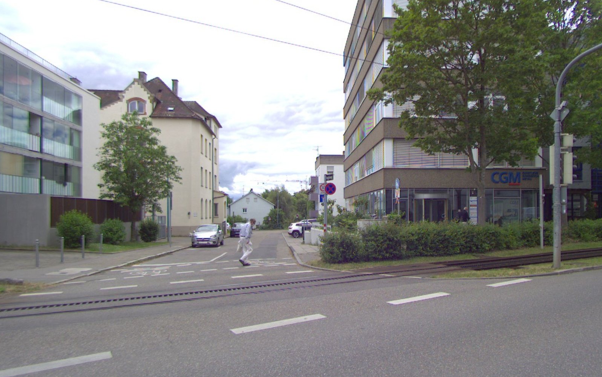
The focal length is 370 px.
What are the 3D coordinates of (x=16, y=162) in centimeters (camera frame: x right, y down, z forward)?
(-1739, -148, 2369)

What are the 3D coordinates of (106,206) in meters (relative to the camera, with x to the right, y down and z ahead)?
(-12.46, 1.13, 24.43)

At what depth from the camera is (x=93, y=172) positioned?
107 feet

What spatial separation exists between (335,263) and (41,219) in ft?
49.7

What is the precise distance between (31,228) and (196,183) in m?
22.4

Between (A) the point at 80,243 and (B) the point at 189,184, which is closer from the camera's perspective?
(A) the point at 80,243

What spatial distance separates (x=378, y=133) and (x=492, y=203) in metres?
9.48

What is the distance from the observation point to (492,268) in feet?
31.8

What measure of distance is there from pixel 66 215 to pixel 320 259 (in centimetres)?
1344

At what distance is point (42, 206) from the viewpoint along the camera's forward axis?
18.3 m

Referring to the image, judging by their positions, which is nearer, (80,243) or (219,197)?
(80,243)

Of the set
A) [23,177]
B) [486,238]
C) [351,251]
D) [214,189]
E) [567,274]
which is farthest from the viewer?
[214,189]

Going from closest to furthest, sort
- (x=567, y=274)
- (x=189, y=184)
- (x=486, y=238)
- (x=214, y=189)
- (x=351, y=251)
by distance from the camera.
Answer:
1. (x=567, y=274)
2. (x=351, y=251)
3. (x=486, y=238)
4. (x=189, y=184)
5. (x=214, y=189)

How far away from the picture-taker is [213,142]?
167ft

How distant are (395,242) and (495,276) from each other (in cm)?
409

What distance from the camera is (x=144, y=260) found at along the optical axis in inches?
581

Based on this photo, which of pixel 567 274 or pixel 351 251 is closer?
pixel 567 274

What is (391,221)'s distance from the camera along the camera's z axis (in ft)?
40.2

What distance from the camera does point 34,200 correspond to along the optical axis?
18.3 metres

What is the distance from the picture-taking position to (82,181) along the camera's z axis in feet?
101

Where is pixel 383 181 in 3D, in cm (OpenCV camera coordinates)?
(567, -46, 2528)

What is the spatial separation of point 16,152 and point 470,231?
26086 millimetres

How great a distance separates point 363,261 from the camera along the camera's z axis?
11457mm
